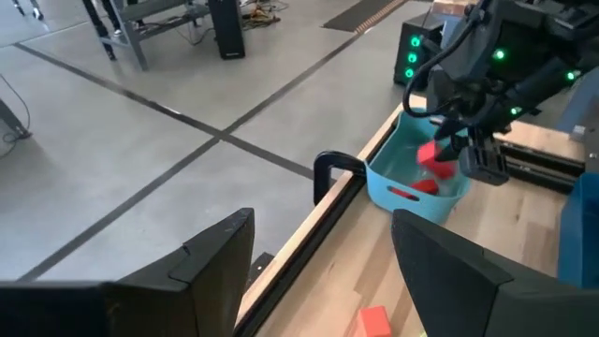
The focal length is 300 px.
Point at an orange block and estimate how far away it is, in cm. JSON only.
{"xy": [367, 323], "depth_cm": 33.0}
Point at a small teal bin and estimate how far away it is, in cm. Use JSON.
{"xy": [394, 169], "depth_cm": 53.9}
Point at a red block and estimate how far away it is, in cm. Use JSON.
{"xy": [431, 165], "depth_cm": 48.7}
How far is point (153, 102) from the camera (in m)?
2.520
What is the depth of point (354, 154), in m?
1.895
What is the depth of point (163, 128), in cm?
222.8
